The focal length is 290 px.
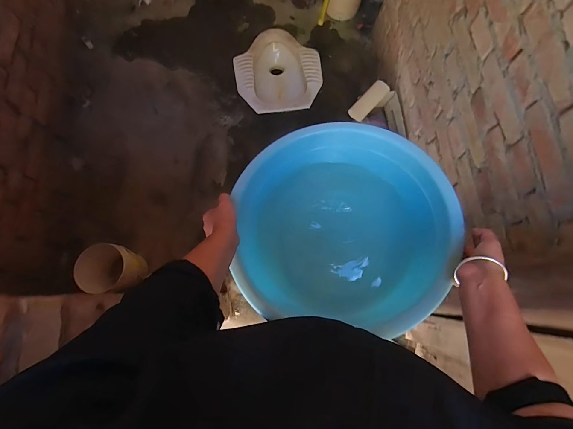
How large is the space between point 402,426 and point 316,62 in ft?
4.94

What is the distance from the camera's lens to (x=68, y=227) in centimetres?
116.6

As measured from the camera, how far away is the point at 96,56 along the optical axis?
1.41 meters

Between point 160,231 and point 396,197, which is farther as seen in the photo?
point 160,231

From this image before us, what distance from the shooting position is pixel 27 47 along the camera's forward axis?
3.595 ft

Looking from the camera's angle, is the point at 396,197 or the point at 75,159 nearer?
the point at 396,197

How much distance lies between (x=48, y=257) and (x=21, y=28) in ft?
2.81

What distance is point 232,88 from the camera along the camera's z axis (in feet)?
4.45

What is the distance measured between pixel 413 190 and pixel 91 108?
1.52m

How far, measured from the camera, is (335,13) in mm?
1439

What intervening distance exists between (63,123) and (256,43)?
985mm

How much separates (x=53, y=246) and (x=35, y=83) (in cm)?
64.1

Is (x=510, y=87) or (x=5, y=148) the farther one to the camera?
(x=5, y=148)

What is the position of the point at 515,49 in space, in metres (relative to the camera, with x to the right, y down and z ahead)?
(0.494, -0.355, 0.621)

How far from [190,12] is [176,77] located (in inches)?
18.96

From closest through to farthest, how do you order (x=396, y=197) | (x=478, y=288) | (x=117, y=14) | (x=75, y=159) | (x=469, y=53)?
(x=478, y=288), (x=396, y=197), (x=469, y=53), (x=75, y=159), (x=117, y=14)

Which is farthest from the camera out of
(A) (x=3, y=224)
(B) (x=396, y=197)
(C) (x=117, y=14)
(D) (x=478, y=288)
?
(C) (x=117, y=14)

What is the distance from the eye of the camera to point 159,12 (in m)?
1.55

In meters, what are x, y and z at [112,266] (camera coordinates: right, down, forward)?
(-0.613, 0.184, 1.013)

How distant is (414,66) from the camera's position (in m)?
1.04

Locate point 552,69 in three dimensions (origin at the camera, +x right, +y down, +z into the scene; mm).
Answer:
(505, -275, 547)

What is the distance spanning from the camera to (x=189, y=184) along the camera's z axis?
49.00 inches
